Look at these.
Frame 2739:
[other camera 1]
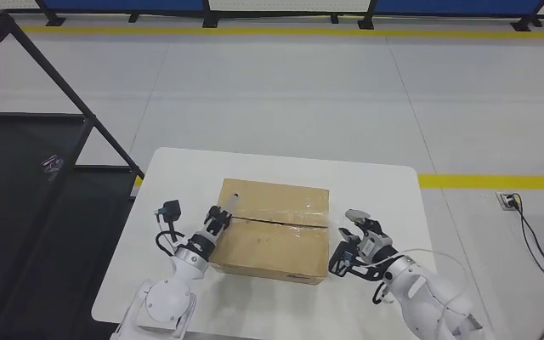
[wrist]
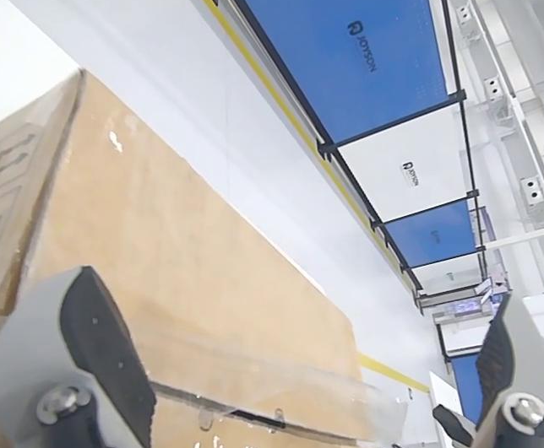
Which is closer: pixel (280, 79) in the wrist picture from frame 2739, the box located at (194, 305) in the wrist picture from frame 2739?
the box located at (194, 305) in the wrist picture from frame 2739
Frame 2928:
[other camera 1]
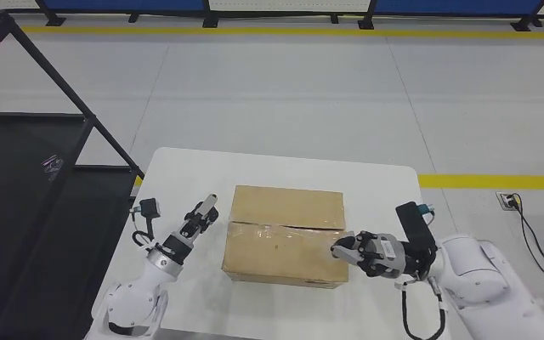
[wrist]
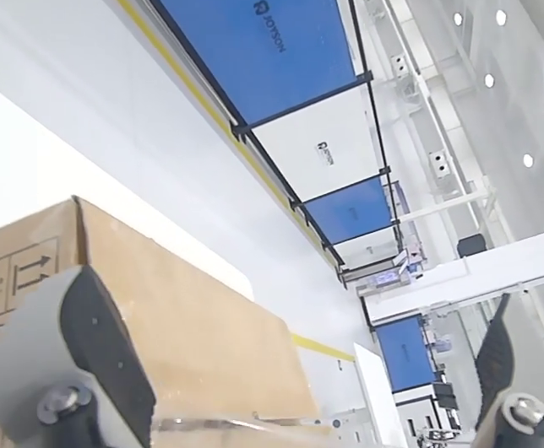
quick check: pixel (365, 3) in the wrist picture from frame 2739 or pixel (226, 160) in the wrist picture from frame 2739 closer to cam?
pixel (226, 160) in the wrist picture from frame 2739
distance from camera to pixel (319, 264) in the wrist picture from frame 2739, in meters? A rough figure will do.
2.7 m
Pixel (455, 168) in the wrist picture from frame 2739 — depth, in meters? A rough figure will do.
3.5 m
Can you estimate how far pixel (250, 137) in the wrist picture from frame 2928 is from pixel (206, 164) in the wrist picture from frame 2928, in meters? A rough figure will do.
0.9 m
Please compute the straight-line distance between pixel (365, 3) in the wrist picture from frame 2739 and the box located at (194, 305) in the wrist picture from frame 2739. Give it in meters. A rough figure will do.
2.6 m
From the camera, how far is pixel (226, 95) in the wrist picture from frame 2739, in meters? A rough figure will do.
2.1 m
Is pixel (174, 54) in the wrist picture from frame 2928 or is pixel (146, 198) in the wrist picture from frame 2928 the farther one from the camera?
pixel (174, 54) in the wrist picture from frame 2928
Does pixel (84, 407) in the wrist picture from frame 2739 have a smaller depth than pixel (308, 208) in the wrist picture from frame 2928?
yes
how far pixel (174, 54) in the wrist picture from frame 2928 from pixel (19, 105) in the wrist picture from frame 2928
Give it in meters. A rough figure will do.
1.5 m
